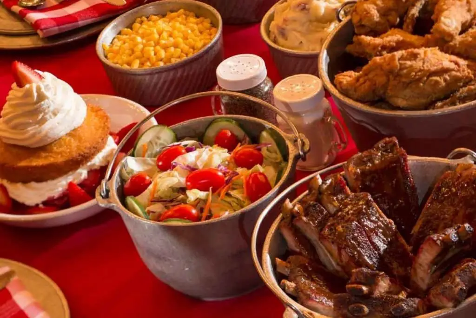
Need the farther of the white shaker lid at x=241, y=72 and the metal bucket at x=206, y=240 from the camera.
Ranking the white shaker lid at x=241, y=72 and the metal bucket at x=206, y=240 by depth, the farther comes out as the white shaker lid.
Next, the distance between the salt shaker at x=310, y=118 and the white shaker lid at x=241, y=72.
Straight-line distance, the salt shaker at x=310, y=118 to the white shaker lid at x=241, y=72: 86 millimetres.
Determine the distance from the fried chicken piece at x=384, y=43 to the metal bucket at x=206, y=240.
The real-world distance between the fried chicken piece at x=384, y=43 and the metal bucket at x=206, y=240 is approximately 226 millimetres.
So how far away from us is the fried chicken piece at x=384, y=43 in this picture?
Measured from the camera, the fried chicken piece at x=384, y=43 is 727 millimetres away.
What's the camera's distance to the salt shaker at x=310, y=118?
As far as I can tell, the salt shaker at x=310, y=118 is 786 millimetres from the camera.
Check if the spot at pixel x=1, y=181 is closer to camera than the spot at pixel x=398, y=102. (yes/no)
no
